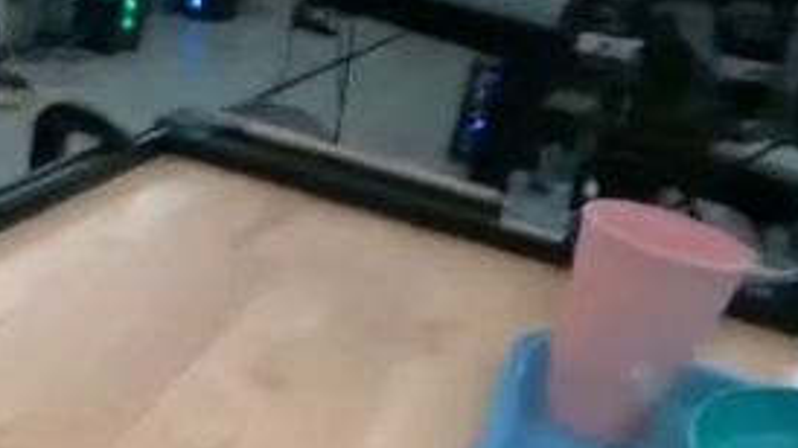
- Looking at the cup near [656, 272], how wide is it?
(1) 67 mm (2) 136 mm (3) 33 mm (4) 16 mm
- (1) 67 mm
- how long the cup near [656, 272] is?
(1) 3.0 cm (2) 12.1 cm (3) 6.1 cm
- (2) 12.1 cm
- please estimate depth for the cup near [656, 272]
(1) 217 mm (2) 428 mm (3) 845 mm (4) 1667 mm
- (2) 428 mm
